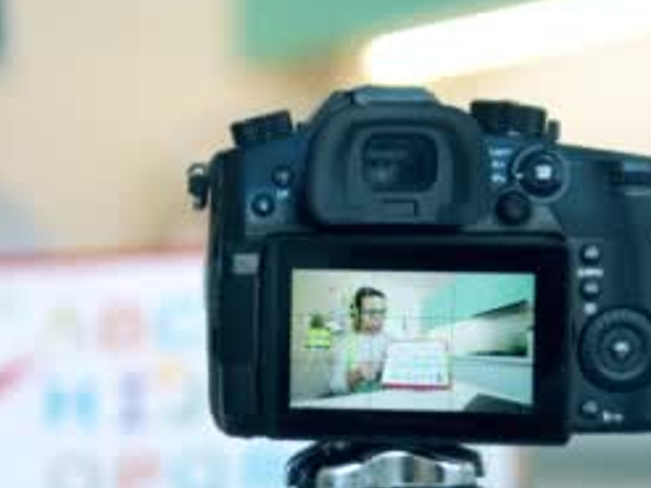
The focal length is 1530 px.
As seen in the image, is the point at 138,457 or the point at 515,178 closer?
the point at 515,178

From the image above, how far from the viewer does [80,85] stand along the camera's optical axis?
73.4 inches

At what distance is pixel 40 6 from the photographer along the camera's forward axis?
1856 millimetres

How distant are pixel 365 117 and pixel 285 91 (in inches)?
53.9

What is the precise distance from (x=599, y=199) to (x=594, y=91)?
1.16 metres

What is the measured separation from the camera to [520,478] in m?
0.86

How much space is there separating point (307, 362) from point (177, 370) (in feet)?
1.20

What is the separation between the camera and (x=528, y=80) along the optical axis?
169 centimetres

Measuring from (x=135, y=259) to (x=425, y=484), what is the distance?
0.41 metres

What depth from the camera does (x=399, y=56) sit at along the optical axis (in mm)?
1729

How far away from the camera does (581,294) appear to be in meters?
0.50

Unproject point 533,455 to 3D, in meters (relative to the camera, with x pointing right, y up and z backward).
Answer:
(0.16, -0.16, -1.17)

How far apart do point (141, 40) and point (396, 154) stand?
143 cm

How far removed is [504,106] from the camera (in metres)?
0.50

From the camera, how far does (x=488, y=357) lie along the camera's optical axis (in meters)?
0.49

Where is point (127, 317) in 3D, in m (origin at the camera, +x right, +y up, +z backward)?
(-0.11, -0.04, -0.85)

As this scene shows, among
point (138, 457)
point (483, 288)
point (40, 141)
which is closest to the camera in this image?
point (483, 288)

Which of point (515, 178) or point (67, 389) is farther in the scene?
point (67, 389)

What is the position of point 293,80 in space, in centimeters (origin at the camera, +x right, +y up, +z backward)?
(-4, 20, -185)

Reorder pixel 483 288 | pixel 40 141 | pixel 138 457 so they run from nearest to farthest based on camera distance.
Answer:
pixel 483 288
pixel 138 457
pixel 40 141

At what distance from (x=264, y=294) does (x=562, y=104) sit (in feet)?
4.01

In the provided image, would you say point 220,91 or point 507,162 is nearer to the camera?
point 507,162

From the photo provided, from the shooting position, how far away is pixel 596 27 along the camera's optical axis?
5.07 feet
